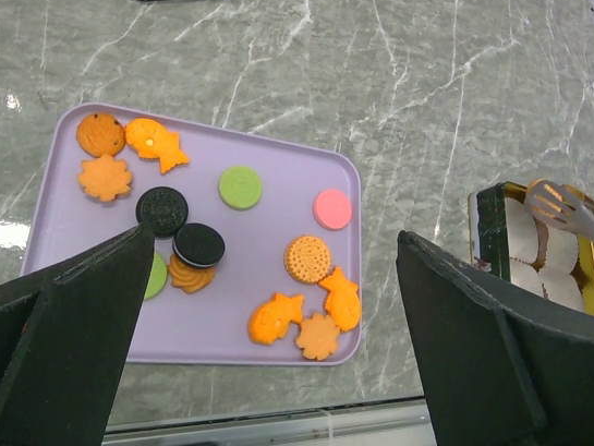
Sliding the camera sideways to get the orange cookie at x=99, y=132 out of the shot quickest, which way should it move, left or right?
Right
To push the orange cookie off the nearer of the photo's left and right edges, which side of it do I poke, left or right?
Right
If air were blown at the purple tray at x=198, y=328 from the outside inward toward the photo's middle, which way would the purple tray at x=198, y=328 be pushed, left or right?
Right
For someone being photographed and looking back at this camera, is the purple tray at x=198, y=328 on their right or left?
Right
